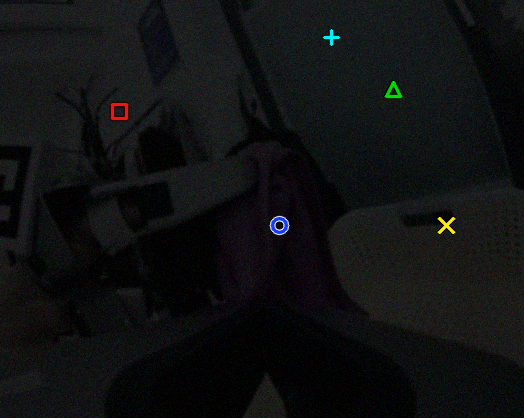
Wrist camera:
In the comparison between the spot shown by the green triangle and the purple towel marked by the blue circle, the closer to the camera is the purple towel marked by the blue circle.
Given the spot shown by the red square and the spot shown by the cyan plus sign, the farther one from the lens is the spot shown by the red square.
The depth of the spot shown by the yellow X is 11.2 inches.
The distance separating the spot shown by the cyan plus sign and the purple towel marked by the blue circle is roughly 45.6 inches.
